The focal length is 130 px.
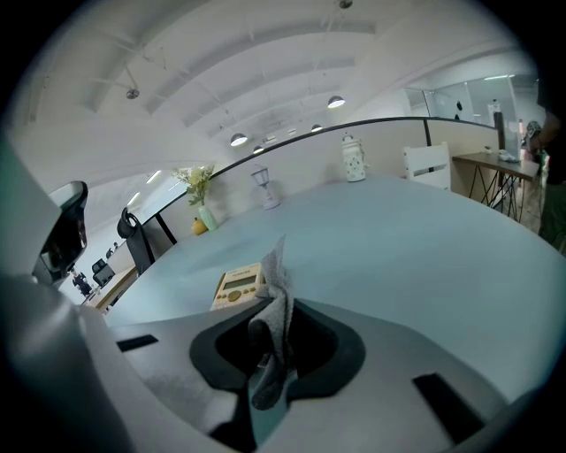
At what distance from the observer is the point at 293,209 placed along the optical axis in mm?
441

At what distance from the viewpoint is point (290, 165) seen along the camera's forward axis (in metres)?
0.585

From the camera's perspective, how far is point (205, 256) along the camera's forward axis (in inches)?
14.15

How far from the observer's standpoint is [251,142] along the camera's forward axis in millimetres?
4952

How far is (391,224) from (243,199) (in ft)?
2.051

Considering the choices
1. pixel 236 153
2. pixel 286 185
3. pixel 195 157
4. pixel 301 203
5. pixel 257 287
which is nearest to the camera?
pixel 257 287

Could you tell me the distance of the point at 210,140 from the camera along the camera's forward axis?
3817mm

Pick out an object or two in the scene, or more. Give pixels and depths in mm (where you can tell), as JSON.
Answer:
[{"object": "calculator", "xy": [238, 285], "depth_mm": 172}, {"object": "grey cloth", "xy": [277, 265]}]

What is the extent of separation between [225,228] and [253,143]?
19.225 feet

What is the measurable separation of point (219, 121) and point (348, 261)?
5279 millimetres

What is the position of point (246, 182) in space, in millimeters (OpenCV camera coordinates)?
(-177, -240, 625)

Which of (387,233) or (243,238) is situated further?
(243,238)

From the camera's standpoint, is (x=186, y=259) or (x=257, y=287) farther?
(x=186, y=259)

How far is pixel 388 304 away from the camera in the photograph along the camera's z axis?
3.79 inches

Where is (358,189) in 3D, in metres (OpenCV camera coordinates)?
(0.250, -0.137, 0.395)

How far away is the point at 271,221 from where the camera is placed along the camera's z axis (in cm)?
40.9

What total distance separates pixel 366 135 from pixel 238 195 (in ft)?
2.313

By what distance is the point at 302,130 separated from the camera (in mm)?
4569
